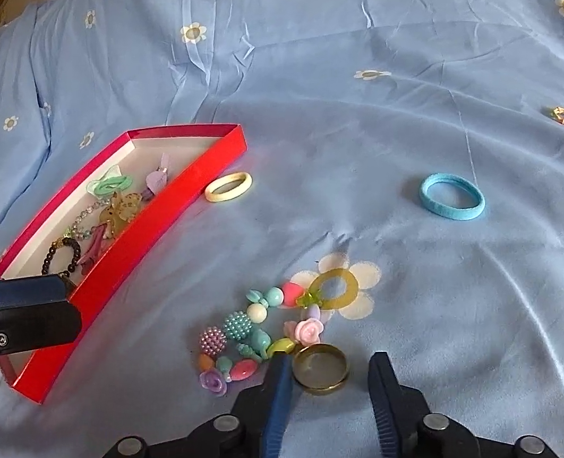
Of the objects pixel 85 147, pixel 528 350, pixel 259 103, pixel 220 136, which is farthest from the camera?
pixel 85 147

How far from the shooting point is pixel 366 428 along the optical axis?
96 millimetres

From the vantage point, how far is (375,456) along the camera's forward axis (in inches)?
3.42

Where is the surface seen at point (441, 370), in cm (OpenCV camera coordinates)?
(5.9, 5.3, 10.4)

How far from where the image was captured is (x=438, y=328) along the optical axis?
0.119 m

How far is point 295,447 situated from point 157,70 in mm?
618

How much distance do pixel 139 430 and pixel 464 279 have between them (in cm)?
16.7

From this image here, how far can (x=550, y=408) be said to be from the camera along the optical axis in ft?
0.241

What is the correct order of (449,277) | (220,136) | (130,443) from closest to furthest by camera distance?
(130,443) < (449,277) < (220,136)

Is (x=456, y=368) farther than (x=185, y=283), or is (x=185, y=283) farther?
(x=185, y=283)

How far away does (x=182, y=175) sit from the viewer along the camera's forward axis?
0.821ft

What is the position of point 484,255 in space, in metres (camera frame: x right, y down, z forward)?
(0.099, 0.010, 0.138)

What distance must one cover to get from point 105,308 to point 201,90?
16.36 inches

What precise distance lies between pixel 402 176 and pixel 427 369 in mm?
130

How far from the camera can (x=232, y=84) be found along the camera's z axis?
47.6cm

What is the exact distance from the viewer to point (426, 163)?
0.202m

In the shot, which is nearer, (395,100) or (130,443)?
(130,443)

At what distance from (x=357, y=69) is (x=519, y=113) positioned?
226 millimetres

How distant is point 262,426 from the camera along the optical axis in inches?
2.86

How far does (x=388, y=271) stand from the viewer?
0.497ft

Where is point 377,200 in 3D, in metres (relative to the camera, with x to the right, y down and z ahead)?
(0.057, -0.018, 0.193)

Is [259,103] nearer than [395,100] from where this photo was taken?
No

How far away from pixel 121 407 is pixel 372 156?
0.731 ft
